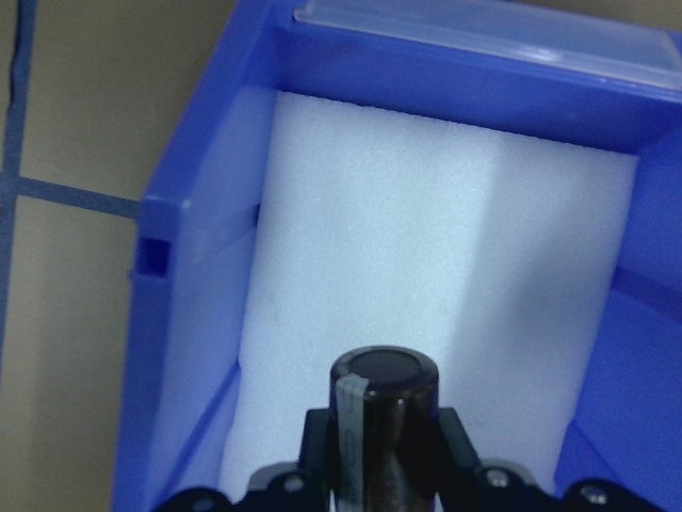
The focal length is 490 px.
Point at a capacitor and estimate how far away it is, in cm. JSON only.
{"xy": [385, 386], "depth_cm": 12.9}
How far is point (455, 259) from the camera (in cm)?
26.8
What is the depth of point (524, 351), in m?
0.279
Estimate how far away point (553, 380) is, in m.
0.283
